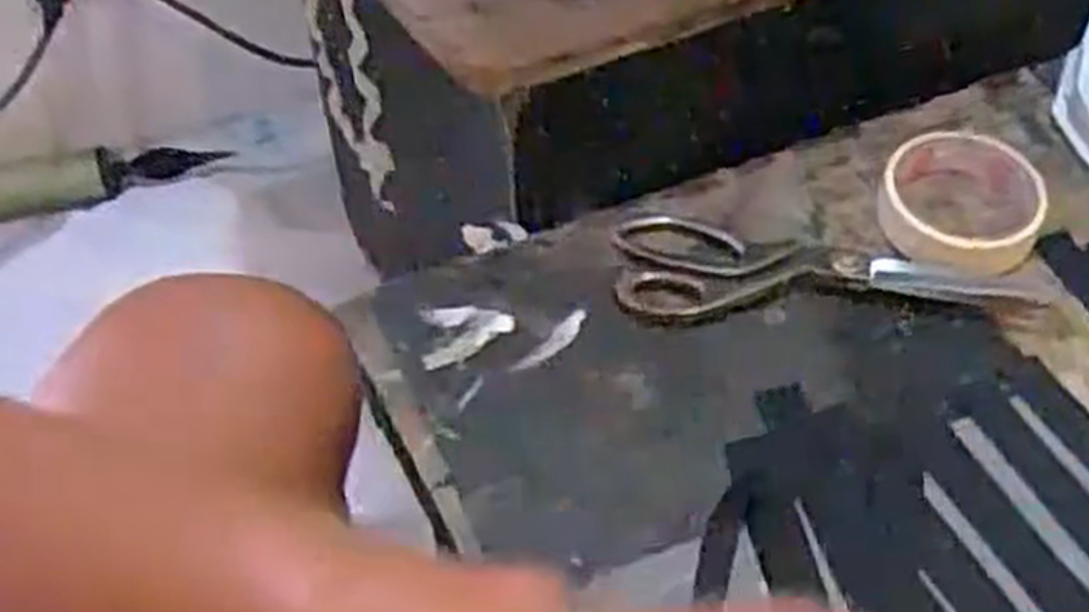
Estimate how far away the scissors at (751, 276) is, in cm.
64.5
